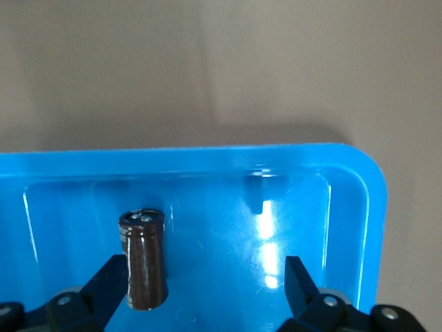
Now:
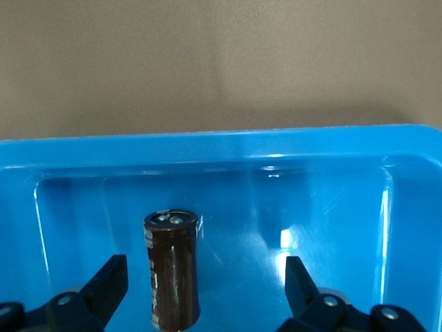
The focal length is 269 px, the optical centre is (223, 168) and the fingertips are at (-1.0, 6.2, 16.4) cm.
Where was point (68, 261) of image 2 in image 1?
[55, 251]
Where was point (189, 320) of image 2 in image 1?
[158, 300]
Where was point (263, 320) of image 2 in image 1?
[224, 300]
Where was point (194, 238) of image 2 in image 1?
[161, 233]
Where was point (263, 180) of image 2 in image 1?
[224, 183]
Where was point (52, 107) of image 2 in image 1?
[37, 121]
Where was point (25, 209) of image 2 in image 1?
[15, 208]
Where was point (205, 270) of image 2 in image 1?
[172, 258]
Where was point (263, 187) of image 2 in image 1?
[224, 189]
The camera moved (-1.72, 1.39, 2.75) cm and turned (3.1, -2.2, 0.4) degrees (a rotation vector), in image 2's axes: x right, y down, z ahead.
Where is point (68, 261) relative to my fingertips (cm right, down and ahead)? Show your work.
In image 1: (55, 251)
Lens distortion: small
Corrected for the turn = (55, 251) rotated by (-3.1, 2.2, -0.4) degrees = (67, 266)
Disparity in y = 266 - 261 = 5 px, too small to triangulate
Estimated depth: about 16.9 cm
Right of the camera: about -9.9 cm
Down from the camera: about 5.9 cm
Offset = (right, down, depth) - fingertips = (-9.9, 5.9, 16.9) - (-1.0, 6.2, 16.4) = (-8.9, -0.3, 0.5) cm
If I closed now, would that point be between the fingertips? no
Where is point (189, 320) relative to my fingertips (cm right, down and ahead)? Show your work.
In image 1: (158, 300)
Lens distortion: small
Corrected for the turn = (158, 300) rotated by (-3.1, 2.2, -0.4) degrees = (168, 318)
Disparity in x = 168 - 189 = -21 px
Pixels from centre = 168 - 223 = -55 px
Depth = (focal length * move right - pixels from centre * move ahead) / disparity = (269 * (-1.72) - (-55) * 2.75) / (-21) = (-462.68 - (-151.25)) / (-21) = -311.43 / (-21) = 14.8 cm
Right of the camera = (x - centre x) * depth / focal length = (189 - 223) * 14.8 / 269 = -1.9 cm
Down from the camera = (y - centre y) * depth / focal length = (320 - 168) * 14.8 / 269 = 8.4 cm
Offset = (right, down, depth) - fingertips = (-1.9, 8.4, 14.8) - (-1.0, 6.2, 16.4) = (-0.9, 2.2, -1.6) cm
If I closed now, would that point be between the fingertips? no
